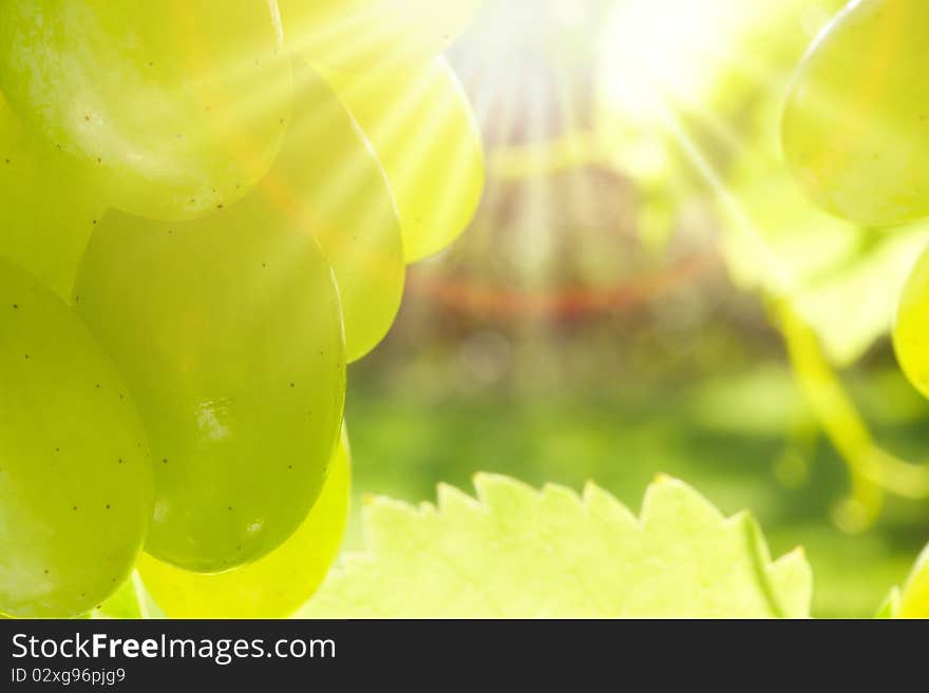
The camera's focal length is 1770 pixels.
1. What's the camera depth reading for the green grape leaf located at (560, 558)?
~15.4 cm.
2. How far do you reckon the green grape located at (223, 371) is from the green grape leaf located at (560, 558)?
~5.0 cm.
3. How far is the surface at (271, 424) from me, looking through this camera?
~11.4 cm.
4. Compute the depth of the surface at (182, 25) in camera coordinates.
~10.4 cm.
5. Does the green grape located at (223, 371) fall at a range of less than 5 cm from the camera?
No.
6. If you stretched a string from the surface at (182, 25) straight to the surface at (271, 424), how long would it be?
~2.6 cm.
